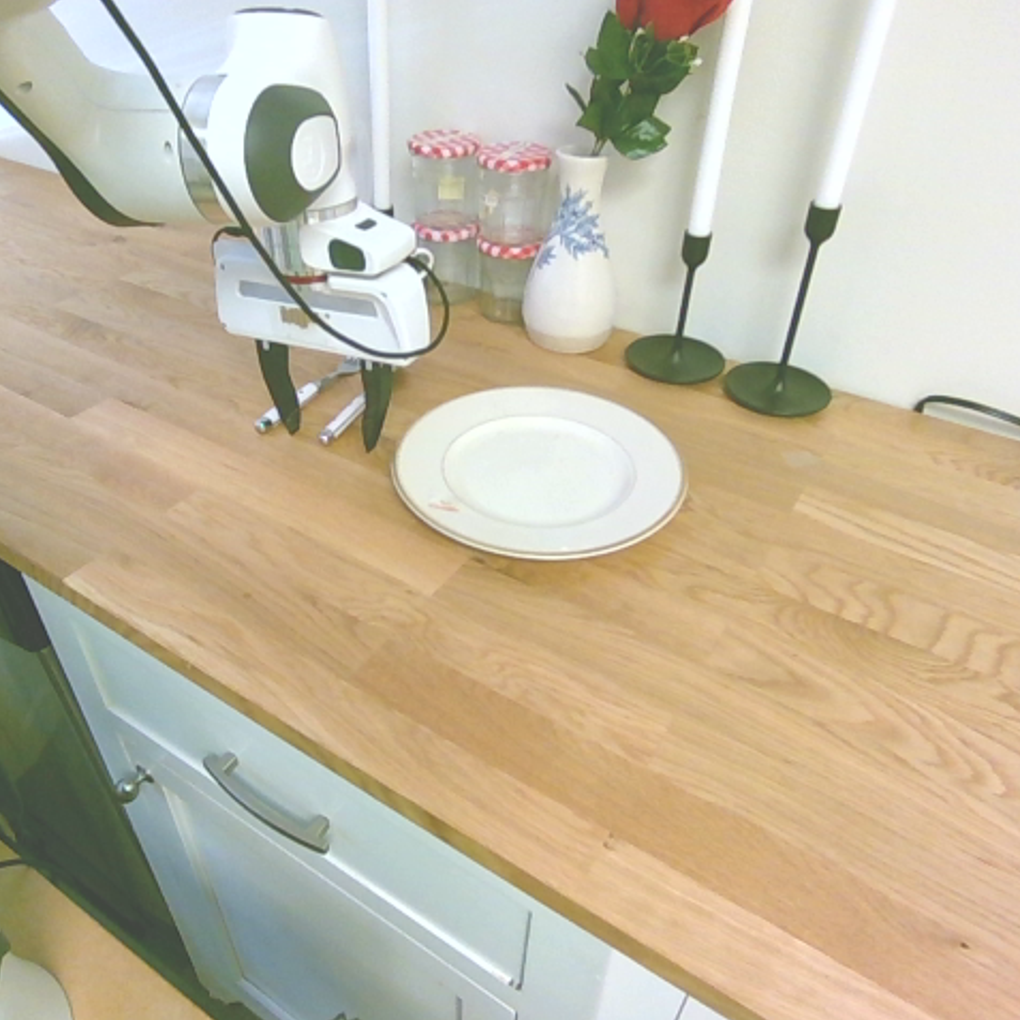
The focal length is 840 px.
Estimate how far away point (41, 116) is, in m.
0.501
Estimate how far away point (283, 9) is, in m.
0.566
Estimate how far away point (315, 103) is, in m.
0.550
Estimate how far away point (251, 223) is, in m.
0.563
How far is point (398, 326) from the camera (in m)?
0.661
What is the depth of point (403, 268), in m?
0.666
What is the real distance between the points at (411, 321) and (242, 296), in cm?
16.4
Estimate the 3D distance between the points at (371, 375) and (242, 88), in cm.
25.0
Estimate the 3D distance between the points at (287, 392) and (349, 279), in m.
0.157
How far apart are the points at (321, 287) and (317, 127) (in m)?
0.146
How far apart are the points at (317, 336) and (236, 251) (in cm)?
10.1
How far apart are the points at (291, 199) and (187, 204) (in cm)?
7.0
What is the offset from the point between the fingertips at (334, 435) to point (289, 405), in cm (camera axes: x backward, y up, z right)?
0.7, 2.7, -4.1
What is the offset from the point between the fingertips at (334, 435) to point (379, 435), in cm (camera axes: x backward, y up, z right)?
2.5, -0.2, 4.4
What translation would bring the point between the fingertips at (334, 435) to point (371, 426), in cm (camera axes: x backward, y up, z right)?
4.2, 0.4, 3.8
